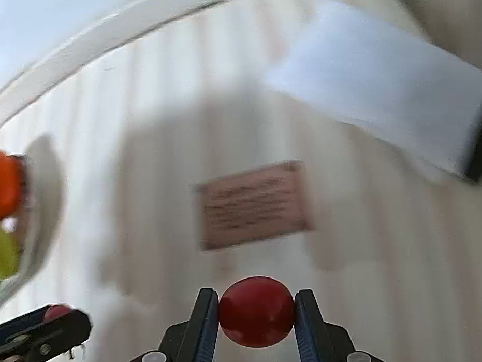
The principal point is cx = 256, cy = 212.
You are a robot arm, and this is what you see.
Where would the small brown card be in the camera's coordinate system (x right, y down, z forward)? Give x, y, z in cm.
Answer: 0.4, -0.9, 20.7
